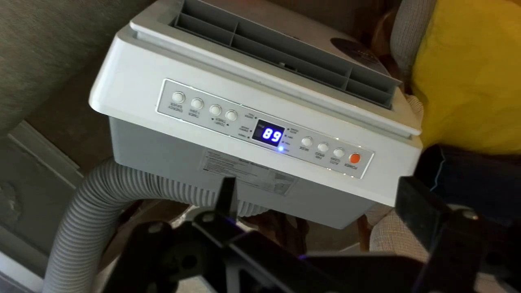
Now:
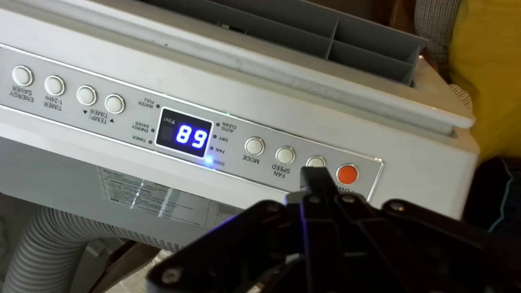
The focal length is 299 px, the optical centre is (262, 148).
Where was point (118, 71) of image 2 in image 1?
[235, 97]
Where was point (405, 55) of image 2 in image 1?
[387, 89]
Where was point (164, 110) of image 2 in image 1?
[259, 120]
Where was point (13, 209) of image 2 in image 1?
[21, 177]
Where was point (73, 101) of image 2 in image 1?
[206, 113]
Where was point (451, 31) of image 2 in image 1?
[414, 56]
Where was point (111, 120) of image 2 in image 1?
[227, 124]
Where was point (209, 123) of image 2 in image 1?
[283, 128]
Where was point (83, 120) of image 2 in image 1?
[210, 124]
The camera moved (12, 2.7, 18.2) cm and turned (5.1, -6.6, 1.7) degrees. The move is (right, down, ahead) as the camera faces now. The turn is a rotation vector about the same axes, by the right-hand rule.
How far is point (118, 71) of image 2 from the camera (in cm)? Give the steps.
Same point in image 1: (235, 97)
Lens distortion: small
Without the rotation = (235, 97) rotated by (-5.1, 6.6, -1.7) degrees = (269, 125)
Shift in x = 269 - 118 = 151 px
Pixels from centre = 269 - 262 = 7 px
Depth = (focal length * move right - pixels from centre * move ahead) / shift = (299 * 12 - 7 * 18.2) / 151 = (3588 - 127.4) / 151 = 3460.6 / 151 = 22.9 cm
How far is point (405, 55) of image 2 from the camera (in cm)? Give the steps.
Same point in image 1: (387, 89)
Lens distortion: small
Without the rotation = (387, 89) rotated by (-5.1, 6.6, -1.7) degrees = (426, 109)
Shift in y = 109 - 55 = 54 px
Pixels from centre = 109 - 148 = -39 px
Depth = (focal length * move down - pixels from centre * move ahead) / shift = (299 * 2.7 - (-39) * 18.2) / 54 = (807.3 - (-709.8)) / 54 = 1517.1 / 54 = 28.1 cm
